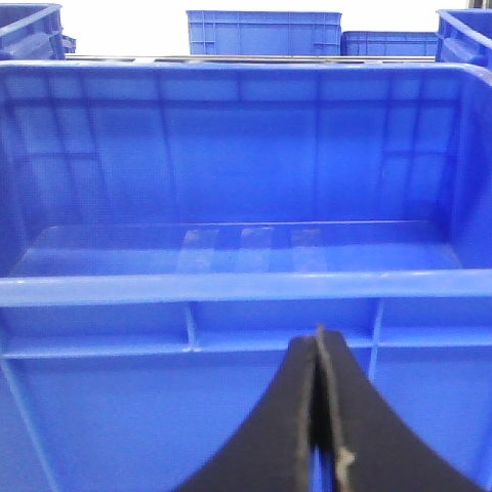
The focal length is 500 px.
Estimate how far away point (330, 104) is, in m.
0.456
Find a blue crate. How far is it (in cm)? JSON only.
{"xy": [218, 31], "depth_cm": 141.4}
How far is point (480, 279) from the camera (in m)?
0.182
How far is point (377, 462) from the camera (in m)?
0.067
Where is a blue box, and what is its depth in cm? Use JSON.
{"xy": [478, 40], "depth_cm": 57.2}
